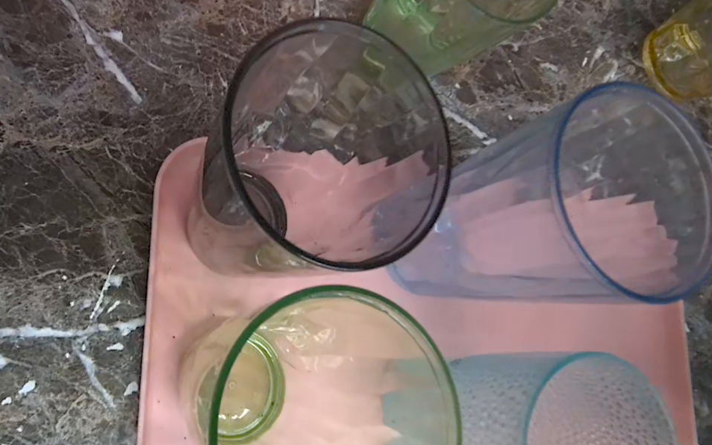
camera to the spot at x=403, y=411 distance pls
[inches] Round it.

8 in

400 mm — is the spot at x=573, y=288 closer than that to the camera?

Yes

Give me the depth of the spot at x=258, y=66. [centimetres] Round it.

17 cm

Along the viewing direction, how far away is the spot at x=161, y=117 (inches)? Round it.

11 in

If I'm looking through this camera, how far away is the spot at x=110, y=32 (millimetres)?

282 mm

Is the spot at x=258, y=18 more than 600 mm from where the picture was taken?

No

